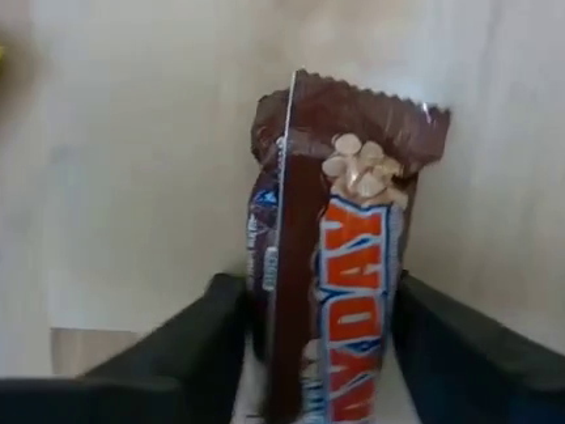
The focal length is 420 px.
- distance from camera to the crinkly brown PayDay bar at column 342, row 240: 81 millimetres
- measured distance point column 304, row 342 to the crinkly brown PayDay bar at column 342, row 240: 22 millimetres
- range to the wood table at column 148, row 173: 93 millimetres
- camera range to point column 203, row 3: 86 millimetres
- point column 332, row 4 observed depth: 86 millimetres
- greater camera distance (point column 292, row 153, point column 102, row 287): point column 102, row 287
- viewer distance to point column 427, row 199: 94 millimetres
